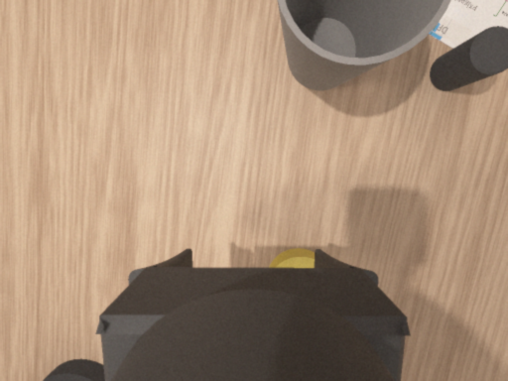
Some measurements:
Operator: Quick sanity check: is the card seen at (469, 20) closer than 110mm to the end effector tips? Write 1 for yes and 0 for no.
Robot: 0
Operator: Quick sanity check: is the cylinder seen at (471, 60) closer than 80mm to the end effector tips? Write 1 for yes and 0 for no.
Robot: 0
Operator: Quick sanity check: is the cup seen at (351, 36) closer than 400mm to the end effector tips? Write 1 for yes and 0 for no.
Robot: 1
Operator: Quick sanity check: is pixel (79, 63) closer than 400mm to the end effector tips? Write 1 for yes and 0 for no.
Robot: 1
Operator: Quick sanity check: is pixel (406, 151) closer than 210mm to the end effector tips? Write 1 for yes and 0 for no.
Robot: 1
